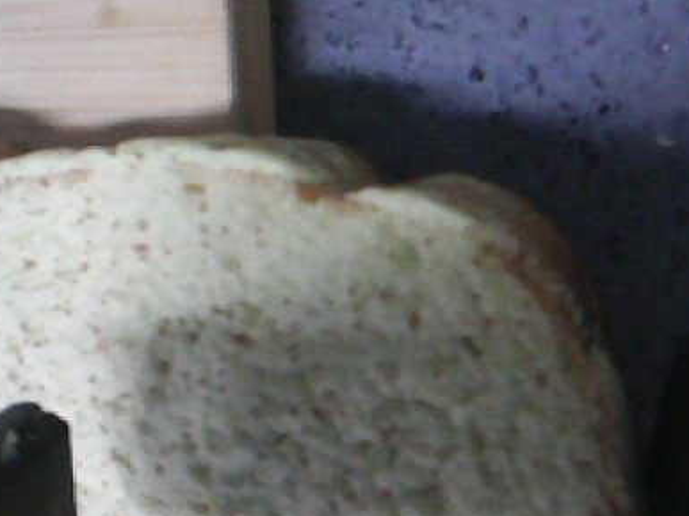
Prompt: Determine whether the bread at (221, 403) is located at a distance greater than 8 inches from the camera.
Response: nope

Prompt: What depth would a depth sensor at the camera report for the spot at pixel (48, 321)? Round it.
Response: 6 inches

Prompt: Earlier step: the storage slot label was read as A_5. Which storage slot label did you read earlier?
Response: The storage slot label I read earlier was A_5.

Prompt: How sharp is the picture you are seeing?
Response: The picture is rather blurry, with soft edges and little fine detail.

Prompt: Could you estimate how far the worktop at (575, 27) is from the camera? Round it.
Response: 6 inches

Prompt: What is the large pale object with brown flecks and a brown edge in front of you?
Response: A slice of bread

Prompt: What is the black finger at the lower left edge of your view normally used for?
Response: It is normally used for gripping and holding objects.

